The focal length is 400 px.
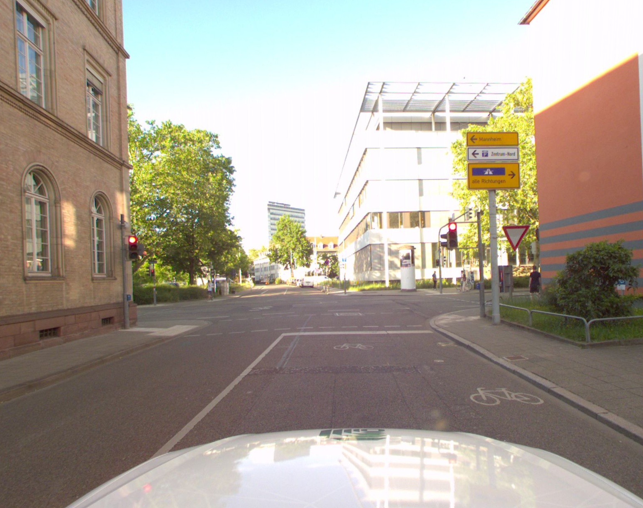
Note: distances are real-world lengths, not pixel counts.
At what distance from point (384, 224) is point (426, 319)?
29.9m

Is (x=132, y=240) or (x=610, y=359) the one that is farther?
(x=132, y=240)

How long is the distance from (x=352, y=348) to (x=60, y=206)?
29.1 ft

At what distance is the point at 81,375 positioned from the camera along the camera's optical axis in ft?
25.8

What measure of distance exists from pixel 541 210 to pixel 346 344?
12.0m

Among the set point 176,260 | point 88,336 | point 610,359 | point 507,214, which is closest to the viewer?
point 610,359

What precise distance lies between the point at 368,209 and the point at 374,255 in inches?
208

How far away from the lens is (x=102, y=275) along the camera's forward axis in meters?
14.0

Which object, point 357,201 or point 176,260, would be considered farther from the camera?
point 357,201

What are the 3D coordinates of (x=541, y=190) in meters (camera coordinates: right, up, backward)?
(9.34, 2.65, -16.49)

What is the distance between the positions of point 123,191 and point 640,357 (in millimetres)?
15778

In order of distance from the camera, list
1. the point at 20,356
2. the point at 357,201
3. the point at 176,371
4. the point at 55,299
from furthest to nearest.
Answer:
the point at 357,201
the point at 55,299
the point at 20,356
the point at 176,371

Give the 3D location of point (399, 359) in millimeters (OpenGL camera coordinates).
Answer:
(1499, -1967, -7371)

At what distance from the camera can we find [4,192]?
31.0 feet

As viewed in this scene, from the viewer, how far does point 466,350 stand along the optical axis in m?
8.36

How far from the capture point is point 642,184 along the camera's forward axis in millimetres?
11388

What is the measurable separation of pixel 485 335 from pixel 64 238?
11.4m

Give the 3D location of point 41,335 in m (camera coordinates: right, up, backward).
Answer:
(-6.98, -2.05, -10.48)

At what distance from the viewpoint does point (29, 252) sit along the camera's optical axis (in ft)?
34.6

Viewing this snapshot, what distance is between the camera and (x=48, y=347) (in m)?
10.3

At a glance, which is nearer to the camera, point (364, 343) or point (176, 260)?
point (364, 343)

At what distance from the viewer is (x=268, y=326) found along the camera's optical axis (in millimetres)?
13647

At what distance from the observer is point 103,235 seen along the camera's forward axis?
1419 cm
